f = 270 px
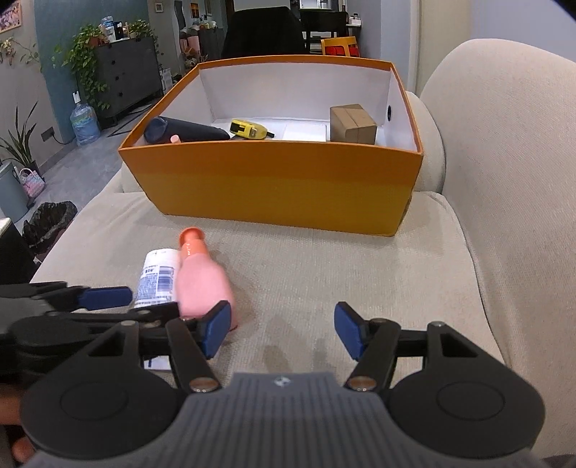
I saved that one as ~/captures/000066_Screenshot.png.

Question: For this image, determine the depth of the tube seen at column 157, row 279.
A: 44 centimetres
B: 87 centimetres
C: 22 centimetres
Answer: C

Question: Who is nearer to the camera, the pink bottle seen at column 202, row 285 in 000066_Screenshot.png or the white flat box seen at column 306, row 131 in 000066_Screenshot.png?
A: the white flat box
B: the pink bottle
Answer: B

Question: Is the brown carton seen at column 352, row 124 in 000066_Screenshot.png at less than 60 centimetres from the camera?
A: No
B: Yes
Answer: B

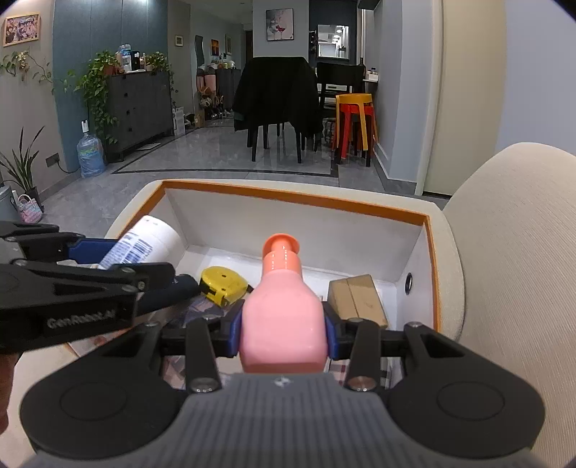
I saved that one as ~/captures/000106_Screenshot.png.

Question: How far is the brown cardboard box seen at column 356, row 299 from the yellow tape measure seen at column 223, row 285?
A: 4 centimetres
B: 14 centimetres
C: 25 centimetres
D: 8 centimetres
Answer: B

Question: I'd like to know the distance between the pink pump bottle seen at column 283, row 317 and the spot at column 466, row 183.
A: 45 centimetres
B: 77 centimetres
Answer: A

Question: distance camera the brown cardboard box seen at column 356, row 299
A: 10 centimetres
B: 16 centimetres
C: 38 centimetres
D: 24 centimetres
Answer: D

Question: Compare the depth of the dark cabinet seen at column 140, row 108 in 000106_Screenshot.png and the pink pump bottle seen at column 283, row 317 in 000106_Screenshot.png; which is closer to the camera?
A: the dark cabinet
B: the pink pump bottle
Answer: B

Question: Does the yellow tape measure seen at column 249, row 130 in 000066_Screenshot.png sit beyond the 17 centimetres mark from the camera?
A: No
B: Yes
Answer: B

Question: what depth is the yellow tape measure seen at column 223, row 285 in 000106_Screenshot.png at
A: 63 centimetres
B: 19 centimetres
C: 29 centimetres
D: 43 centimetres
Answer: C

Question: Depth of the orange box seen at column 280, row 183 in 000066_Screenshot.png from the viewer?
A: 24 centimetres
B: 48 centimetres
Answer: A

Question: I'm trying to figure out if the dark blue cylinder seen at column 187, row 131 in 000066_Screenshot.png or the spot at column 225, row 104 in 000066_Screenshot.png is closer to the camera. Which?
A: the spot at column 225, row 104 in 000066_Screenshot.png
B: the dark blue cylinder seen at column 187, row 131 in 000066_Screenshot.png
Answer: B

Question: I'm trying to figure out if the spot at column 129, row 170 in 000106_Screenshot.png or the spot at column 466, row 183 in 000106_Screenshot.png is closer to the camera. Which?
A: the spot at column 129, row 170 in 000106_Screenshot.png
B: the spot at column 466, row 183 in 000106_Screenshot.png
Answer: B

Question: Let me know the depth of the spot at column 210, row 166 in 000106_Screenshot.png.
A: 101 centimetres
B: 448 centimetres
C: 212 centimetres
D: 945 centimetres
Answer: C

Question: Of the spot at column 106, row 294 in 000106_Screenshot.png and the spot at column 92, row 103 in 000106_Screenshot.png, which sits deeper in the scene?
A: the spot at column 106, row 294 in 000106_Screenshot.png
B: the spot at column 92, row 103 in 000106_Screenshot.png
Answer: B

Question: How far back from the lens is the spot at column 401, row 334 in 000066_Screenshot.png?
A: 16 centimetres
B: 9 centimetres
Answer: B

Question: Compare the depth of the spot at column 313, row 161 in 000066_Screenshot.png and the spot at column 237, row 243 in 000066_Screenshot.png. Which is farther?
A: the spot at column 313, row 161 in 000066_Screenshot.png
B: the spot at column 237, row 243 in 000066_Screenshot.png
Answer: B

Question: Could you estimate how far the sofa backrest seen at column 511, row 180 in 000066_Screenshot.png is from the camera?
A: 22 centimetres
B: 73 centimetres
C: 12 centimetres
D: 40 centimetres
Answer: A

